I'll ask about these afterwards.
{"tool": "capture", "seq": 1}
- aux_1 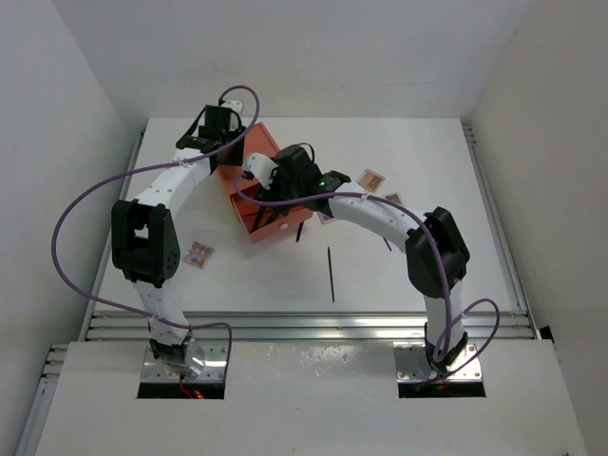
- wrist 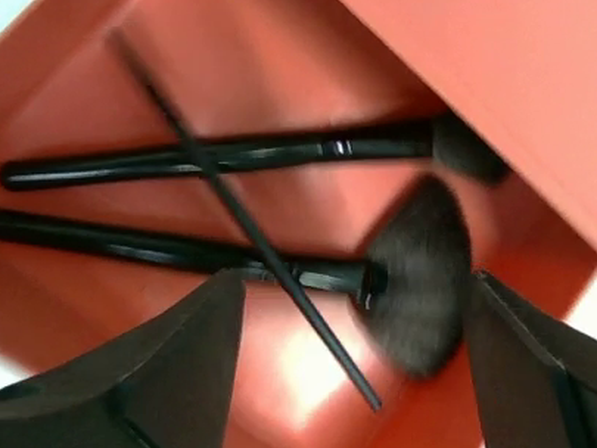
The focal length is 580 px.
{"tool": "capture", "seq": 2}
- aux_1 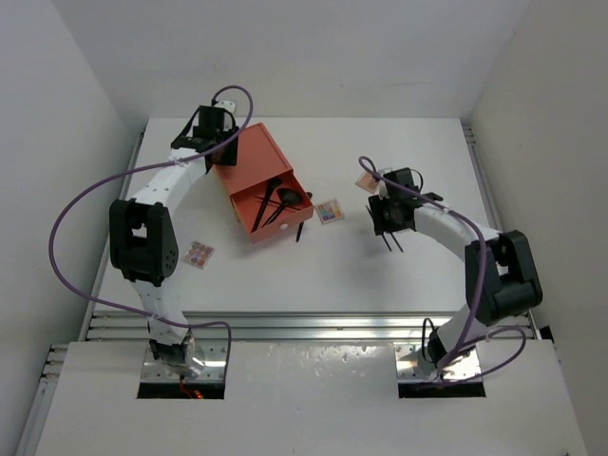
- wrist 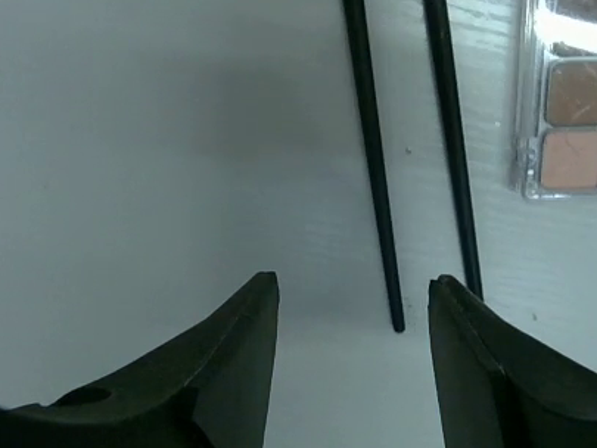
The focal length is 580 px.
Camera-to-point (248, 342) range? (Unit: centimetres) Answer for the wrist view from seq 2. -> 11.0 centimeters
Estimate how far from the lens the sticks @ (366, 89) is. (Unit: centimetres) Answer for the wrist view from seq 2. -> 17.3 centimeters
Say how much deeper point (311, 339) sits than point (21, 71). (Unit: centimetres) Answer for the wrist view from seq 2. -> 2.8 centimeters
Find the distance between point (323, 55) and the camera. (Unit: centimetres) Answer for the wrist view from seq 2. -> 17.2 centimeters
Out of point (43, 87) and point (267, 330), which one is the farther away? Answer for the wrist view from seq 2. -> point (43, 87)
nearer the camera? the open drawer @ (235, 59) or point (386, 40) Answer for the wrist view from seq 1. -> point (386, 40)
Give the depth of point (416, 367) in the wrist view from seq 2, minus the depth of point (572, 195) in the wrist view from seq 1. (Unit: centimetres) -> 3.9 centimeters
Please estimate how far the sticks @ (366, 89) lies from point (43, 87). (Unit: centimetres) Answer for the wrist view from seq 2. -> 9.9 centimeters
